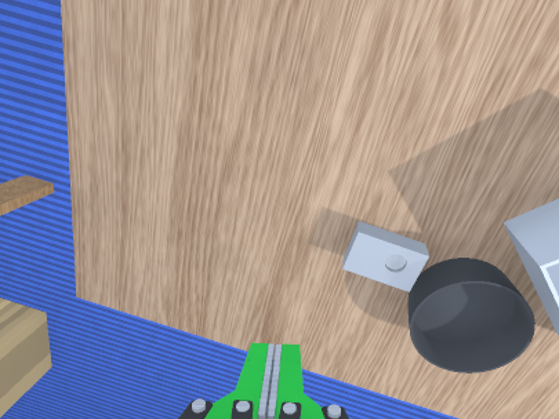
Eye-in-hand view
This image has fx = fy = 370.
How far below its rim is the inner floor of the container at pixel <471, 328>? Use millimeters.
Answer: About 33 mm
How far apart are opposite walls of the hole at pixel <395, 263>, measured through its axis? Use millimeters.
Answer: About 18 mm
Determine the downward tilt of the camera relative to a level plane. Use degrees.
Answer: About 65 degrees
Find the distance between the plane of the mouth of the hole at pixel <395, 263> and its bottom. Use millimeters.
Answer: About 5 mm
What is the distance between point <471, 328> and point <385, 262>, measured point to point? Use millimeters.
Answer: About 111 mm
